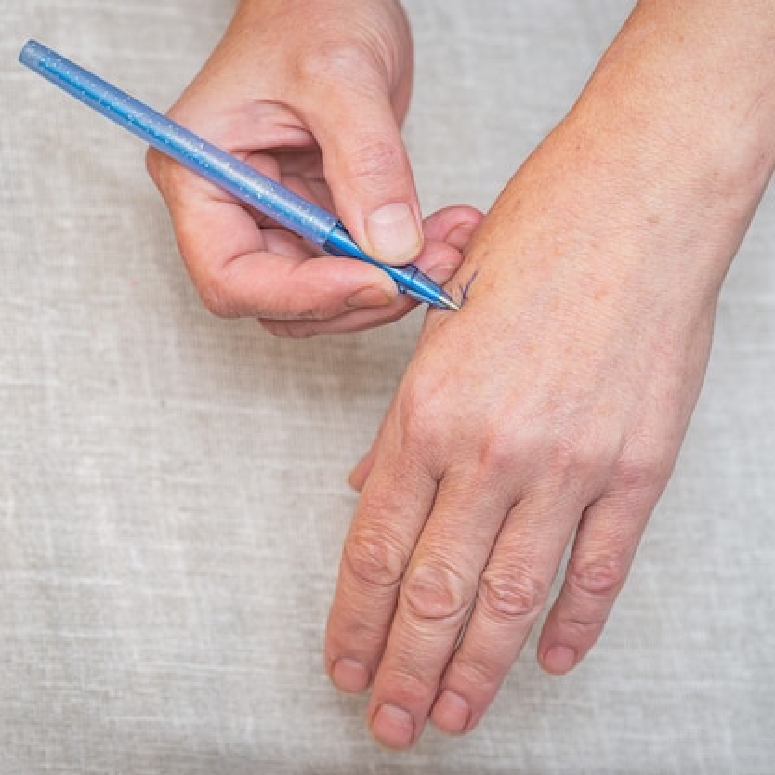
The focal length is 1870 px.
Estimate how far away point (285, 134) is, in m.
0.550
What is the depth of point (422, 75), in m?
0.615
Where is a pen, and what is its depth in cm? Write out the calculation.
Position in the image: (222, 168)
Edge pixels: (25, 49), (456, 309)
Apparent size = sqrt((456 - 25)^2 + (309 - 49)^2) = 503 px
Actual size: about 14.2 cm
Depth = focal length * actual size / apparent size = 1870 * 14.2 / 503 = 52.8 cm
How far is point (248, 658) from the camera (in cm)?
53.5
